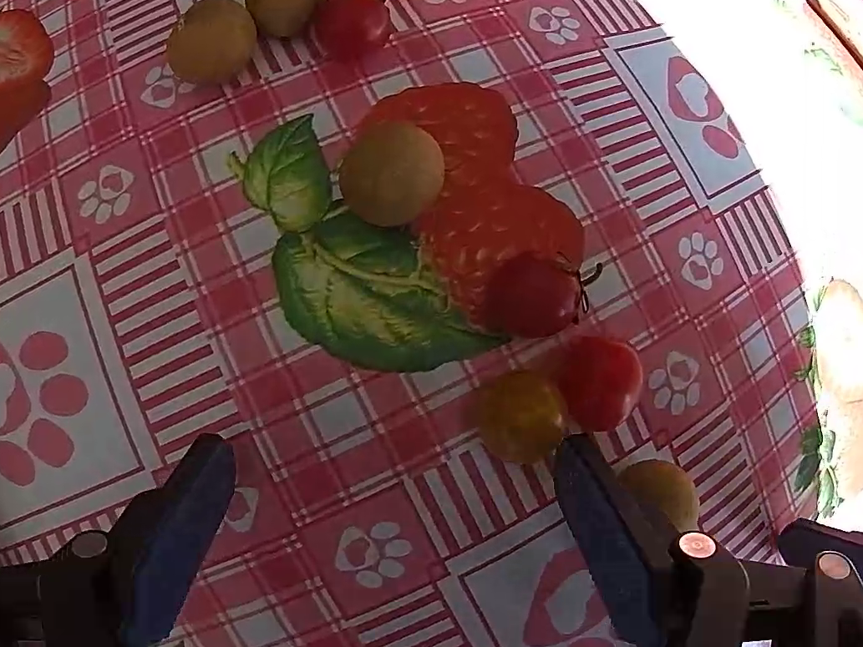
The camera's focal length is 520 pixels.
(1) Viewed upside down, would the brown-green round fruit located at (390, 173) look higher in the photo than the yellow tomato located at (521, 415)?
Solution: No
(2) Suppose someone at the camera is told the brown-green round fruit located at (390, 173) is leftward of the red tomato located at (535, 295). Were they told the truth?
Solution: Yes
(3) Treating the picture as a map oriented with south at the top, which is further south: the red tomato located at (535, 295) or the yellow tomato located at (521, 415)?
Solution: The red tomato
